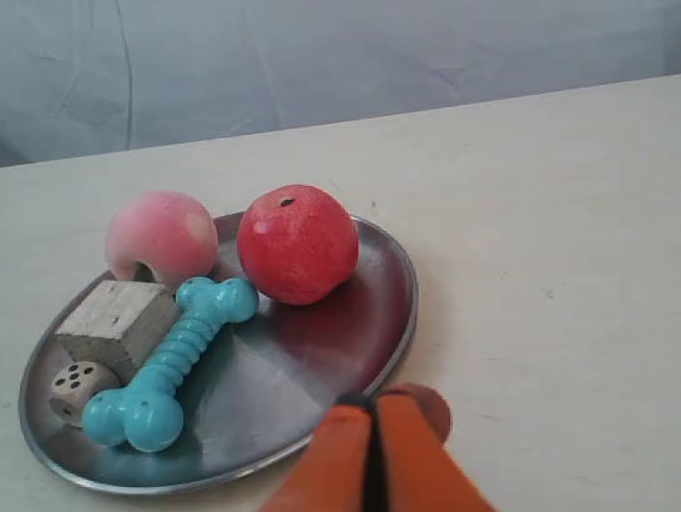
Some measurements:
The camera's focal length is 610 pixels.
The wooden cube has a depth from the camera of 37.0 cm.
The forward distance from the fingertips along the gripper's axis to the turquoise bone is 22.9 cm.
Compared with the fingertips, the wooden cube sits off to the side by 15.4 cm left.
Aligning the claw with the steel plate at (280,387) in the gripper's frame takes 5.6 cm left and 12.2 cm down.
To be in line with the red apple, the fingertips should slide 4.6 cm left.
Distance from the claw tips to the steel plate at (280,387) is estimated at 26.1 cm.
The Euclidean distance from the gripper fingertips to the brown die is 29.8 cm.
